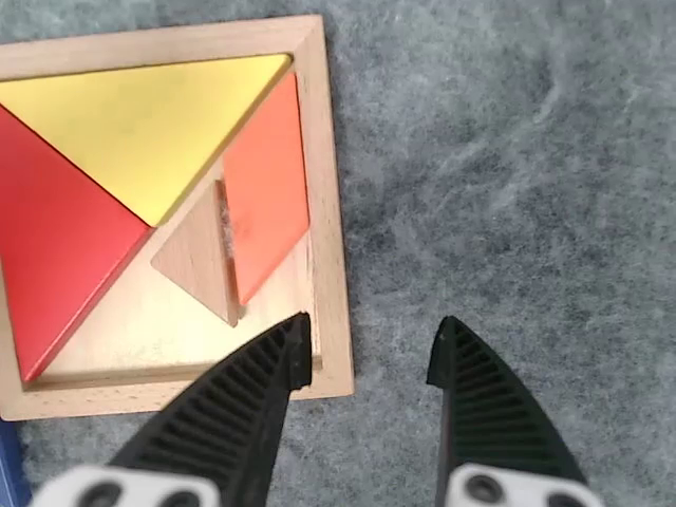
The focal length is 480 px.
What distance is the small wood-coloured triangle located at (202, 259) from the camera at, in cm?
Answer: approximately 16.4 centimeters
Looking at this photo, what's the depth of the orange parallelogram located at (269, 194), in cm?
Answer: approximately 16.0 centimeters
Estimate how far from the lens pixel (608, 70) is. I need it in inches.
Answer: approximately 6.2 inches
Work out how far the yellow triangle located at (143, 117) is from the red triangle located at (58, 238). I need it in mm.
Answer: approximately 51 millimeters
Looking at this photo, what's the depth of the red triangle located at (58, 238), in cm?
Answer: approximately 16.4 centimeters
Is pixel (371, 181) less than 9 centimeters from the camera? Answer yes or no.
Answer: no
